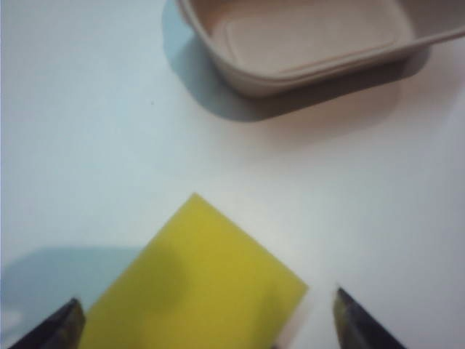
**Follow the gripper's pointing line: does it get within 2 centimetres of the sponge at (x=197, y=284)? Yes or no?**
No

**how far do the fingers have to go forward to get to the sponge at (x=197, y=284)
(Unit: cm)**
3.9 centimetres

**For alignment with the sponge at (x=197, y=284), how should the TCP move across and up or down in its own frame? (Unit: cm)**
0.9 centimetres left, then 3.3 centimetres down

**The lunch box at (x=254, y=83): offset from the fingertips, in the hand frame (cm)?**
1.7 centimetres right, then 3.8 centimetres up, then 11.1 centimetres forward

